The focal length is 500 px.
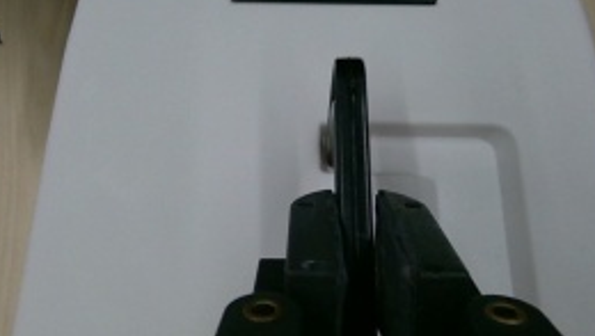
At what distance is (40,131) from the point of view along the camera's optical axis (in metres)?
0.307

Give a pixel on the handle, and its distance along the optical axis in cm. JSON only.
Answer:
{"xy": [346, 113], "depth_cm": 10.0}

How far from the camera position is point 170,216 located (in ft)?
0.387

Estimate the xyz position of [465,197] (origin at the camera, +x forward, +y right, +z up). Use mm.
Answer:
(135, 46, -8)

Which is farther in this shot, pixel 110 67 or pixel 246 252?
pixel 110 67

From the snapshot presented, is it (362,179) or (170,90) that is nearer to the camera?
(362,179)

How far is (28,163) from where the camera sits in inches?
11.79

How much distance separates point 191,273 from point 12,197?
231 mm

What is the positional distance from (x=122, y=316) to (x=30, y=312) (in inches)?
0.76

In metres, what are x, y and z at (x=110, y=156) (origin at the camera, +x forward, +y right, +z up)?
(0.126, -0.047, 0.003)

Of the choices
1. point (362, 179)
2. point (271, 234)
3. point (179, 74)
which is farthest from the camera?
point (179, 74)

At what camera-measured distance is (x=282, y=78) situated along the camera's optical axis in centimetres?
14.1

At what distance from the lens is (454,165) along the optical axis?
5.45 inches

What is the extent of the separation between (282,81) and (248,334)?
89 mm

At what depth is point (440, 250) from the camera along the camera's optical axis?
0.076 meters

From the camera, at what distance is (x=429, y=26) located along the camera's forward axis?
0.155 meters

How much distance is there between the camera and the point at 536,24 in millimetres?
160
